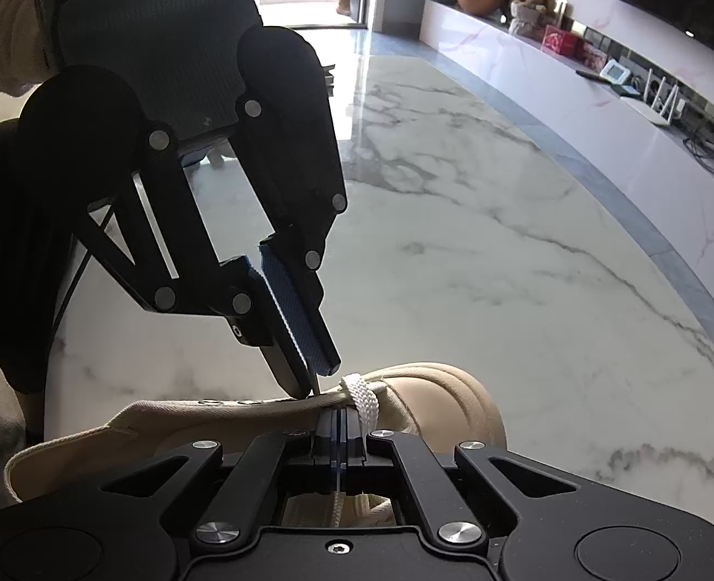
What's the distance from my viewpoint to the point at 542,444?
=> 22.9 cm, roughly.
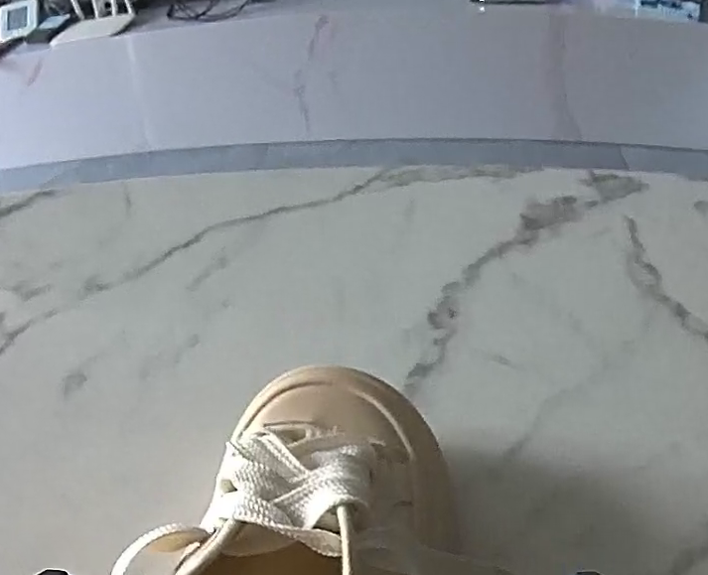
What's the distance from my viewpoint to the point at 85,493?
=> 35.0 cm, roughly.
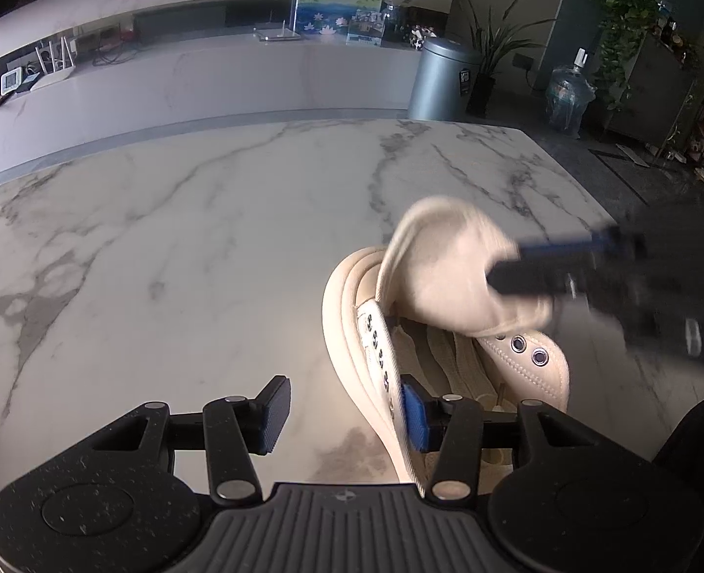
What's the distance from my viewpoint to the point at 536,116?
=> 183.4 cm, roughly.
